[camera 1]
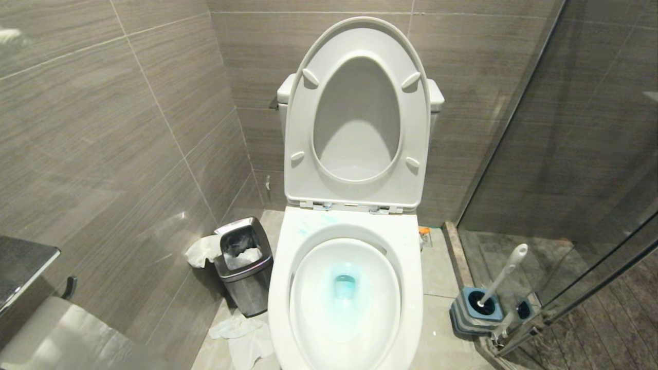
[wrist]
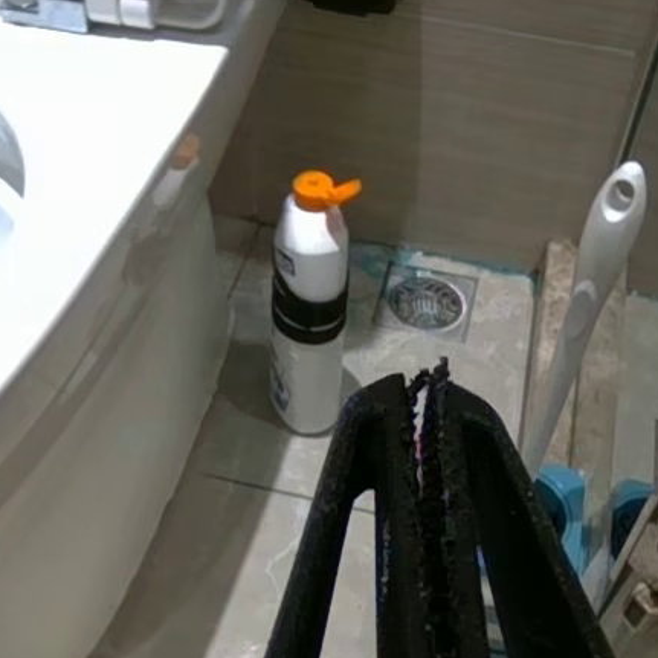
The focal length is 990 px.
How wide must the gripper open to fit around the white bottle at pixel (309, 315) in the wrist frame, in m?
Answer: 0.064
